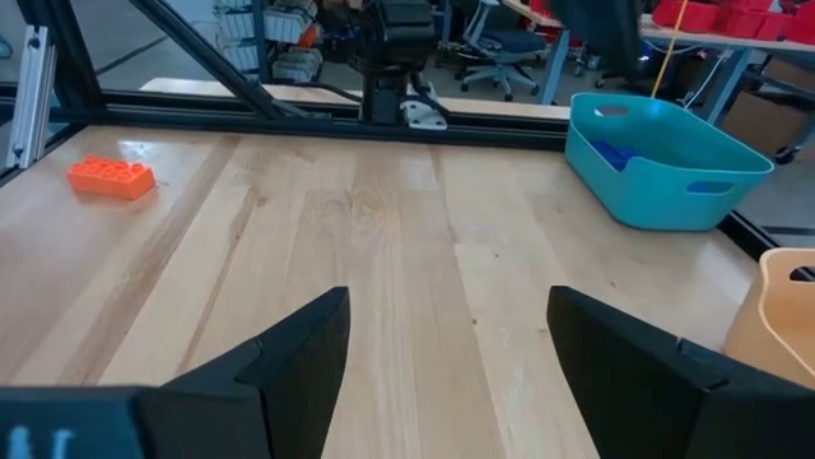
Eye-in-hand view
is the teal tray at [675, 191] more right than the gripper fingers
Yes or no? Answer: yes
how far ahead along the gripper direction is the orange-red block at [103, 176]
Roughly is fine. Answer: 26 cm forward.
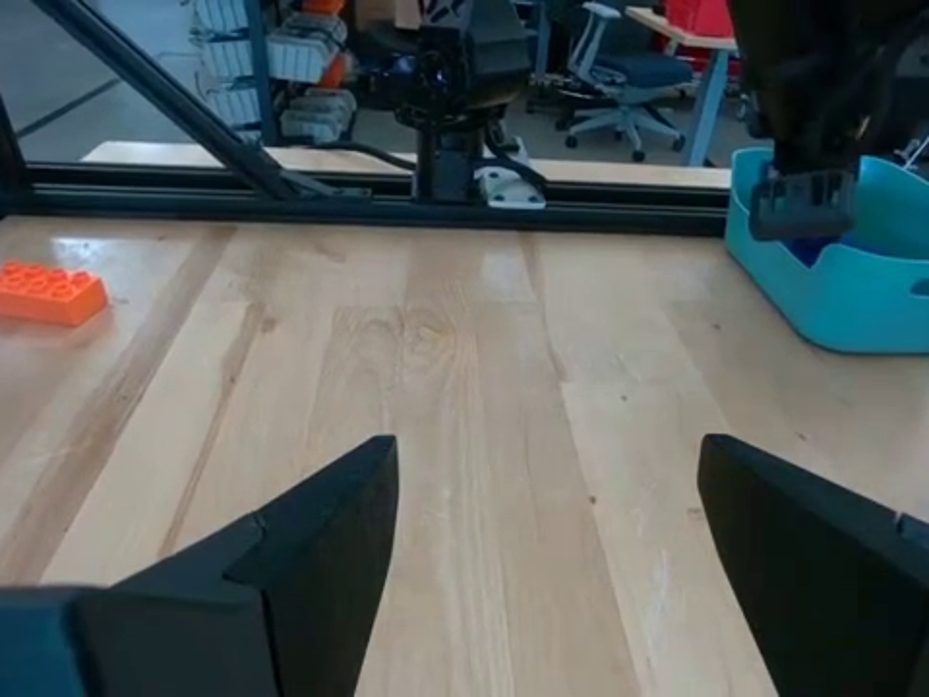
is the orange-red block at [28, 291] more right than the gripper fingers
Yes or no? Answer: no
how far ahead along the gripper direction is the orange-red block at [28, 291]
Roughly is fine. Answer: 26 cm forward.
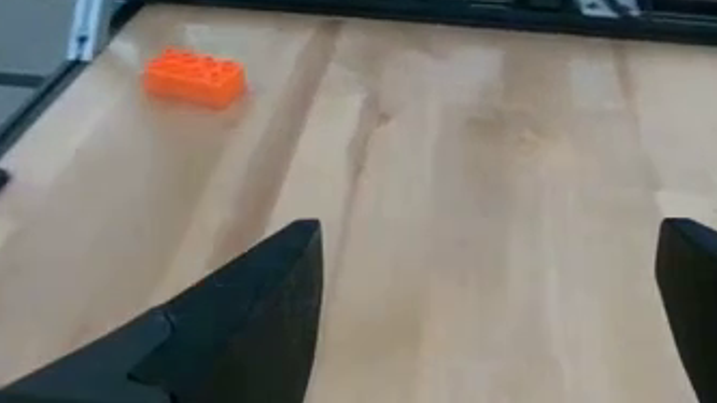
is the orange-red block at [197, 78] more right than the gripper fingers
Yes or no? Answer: no
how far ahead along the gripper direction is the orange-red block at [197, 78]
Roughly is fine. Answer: 37 cm forward.
